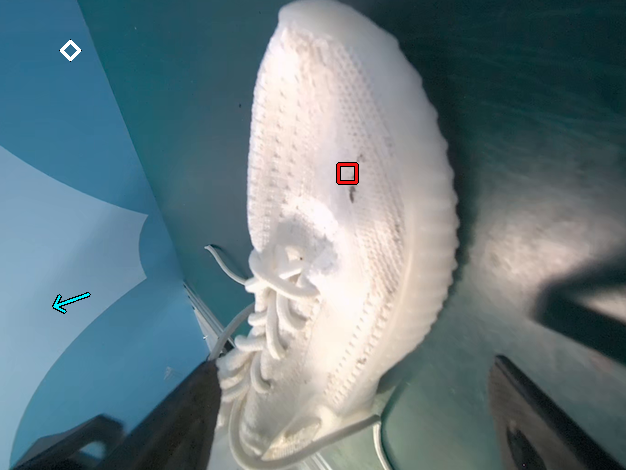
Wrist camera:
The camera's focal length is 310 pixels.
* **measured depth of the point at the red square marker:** 9.1 cm.
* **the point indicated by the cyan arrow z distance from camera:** 64.9 cm.
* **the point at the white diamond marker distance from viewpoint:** 51.2 cm.
